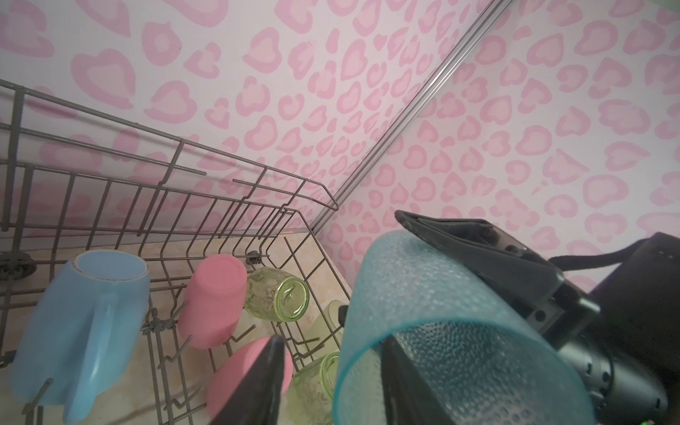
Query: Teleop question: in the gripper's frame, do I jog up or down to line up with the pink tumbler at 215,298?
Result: Down
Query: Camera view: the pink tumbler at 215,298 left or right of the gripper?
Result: Left
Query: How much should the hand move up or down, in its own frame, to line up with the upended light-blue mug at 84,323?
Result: 0.074 m down
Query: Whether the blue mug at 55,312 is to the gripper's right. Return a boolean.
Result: False
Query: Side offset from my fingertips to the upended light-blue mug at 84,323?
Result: 0.199 m to the left
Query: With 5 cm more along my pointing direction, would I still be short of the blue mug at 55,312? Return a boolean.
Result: True
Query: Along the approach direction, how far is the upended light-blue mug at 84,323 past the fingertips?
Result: 0.076 m
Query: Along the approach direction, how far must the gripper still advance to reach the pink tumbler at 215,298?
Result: 0.146 m
